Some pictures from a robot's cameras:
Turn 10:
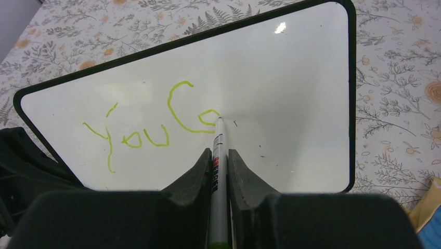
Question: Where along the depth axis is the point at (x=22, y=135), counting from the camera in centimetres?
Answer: 24.6 cm.

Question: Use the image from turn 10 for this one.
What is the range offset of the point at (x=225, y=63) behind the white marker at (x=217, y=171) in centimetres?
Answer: 6.5 cm.

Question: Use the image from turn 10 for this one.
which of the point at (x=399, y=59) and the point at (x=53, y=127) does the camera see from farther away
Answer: The point at (x=399, y=59).

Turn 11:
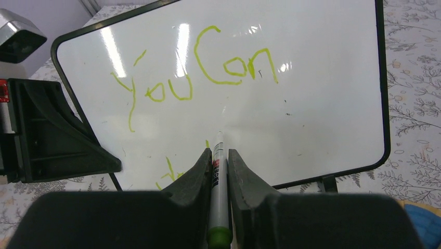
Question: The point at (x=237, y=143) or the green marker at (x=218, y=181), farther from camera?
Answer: The point at (x=237, y=143).

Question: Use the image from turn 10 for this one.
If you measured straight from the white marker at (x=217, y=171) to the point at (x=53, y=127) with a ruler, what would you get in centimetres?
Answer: 18.6 cm.

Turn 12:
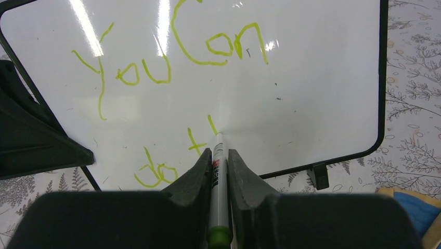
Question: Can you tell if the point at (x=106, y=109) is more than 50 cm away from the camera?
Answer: No.

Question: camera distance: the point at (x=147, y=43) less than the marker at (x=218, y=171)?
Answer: No.

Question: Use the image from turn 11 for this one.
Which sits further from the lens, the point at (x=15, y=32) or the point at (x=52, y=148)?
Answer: The point at (x=52, y=148).

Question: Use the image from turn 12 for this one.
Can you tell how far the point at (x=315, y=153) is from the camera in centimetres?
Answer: 22.5 cm.

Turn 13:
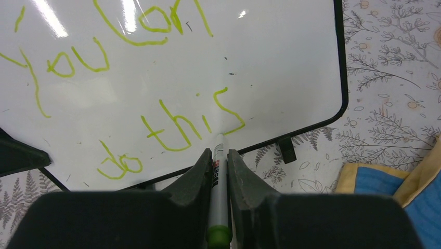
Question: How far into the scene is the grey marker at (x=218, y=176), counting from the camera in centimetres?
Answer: 11.3 cm.

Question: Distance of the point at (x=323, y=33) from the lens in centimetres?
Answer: 16.7 cm.

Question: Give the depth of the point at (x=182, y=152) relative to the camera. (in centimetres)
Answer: 21.9 cm.

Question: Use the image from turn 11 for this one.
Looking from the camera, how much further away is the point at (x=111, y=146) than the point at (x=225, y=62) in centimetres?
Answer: 4.1 cm.

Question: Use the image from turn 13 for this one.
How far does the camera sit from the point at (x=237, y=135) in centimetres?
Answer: 21.3 cm.

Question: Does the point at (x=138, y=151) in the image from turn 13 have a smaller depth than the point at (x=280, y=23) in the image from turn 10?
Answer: No.

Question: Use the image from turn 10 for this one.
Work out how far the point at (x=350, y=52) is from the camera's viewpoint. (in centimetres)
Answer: 17.5 cm.

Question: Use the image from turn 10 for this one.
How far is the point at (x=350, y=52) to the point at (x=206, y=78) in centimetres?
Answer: 11.7 cm.

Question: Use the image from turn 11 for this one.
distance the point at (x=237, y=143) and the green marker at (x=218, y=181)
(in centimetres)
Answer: 12.6 cm.

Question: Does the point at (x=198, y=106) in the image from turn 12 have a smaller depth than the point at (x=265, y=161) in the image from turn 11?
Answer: Yes.

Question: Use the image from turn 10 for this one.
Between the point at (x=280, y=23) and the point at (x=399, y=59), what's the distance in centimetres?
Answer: 28.9 cm.

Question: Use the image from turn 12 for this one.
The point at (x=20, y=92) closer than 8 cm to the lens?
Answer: No.

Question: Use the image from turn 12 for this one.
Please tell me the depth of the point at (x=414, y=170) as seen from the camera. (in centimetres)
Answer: 23.8 cm.

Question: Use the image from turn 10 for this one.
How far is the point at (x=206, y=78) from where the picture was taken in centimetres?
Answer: 19.1 cm.

